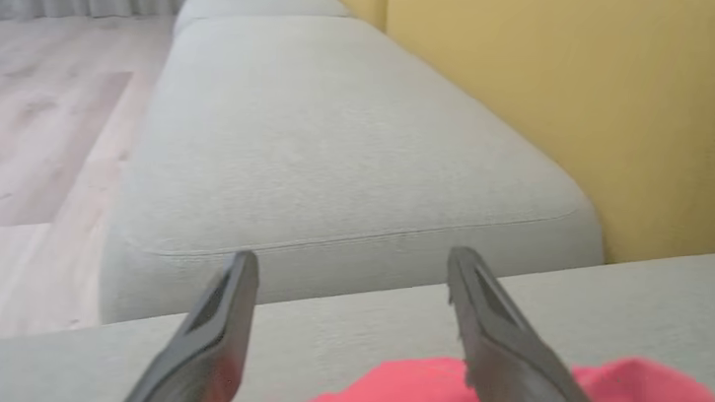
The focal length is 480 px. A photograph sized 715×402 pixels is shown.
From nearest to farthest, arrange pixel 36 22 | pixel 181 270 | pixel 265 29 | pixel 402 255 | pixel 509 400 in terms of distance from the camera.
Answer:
pixel 509 400
pixel 181 270
pixel 402 255
pixel 265 29
pixel 36 22

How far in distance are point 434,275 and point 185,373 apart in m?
0.432

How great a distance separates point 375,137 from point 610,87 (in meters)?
0.289

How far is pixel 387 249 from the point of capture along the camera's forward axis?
48.0cm

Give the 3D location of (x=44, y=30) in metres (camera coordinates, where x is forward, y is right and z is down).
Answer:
(2.731, -1.791, -0.983)

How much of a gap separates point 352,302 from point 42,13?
361.1 centimetres

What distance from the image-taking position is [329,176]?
526mm

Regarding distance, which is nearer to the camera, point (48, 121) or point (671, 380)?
point (671, 380)

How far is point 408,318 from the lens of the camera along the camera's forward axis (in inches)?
12.86

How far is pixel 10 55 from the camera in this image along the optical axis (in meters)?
2.252

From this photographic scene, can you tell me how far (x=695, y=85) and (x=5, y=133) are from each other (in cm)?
173.6

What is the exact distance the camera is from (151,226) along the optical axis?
0.465m

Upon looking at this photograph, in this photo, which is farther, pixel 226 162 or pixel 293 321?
pixel 226 162

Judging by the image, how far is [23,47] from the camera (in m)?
2.393

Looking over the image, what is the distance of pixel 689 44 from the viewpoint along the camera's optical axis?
1.589 ft

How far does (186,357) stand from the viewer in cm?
7.5

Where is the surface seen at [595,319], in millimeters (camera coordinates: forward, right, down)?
(326, 162, 81)

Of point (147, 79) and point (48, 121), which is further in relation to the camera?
point (147, 79)

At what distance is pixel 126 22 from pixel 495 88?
9.580 feet

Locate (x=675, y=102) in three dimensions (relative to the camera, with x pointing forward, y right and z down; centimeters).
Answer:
(50.6, 33.1, -10.2)

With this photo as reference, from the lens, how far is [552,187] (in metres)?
0.570

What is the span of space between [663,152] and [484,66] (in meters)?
0.413

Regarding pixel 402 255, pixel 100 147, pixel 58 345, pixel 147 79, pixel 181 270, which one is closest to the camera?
pixel 58 345
